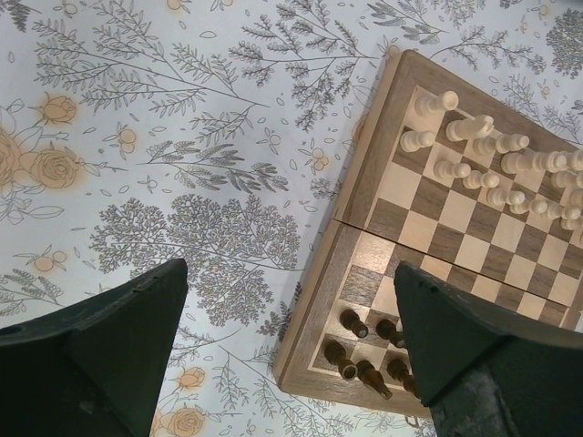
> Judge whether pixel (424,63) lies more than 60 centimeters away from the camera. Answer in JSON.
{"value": false}
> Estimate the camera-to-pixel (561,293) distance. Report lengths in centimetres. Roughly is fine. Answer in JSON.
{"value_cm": 35}
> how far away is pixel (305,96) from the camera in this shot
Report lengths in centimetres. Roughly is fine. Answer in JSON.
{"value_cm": 28}
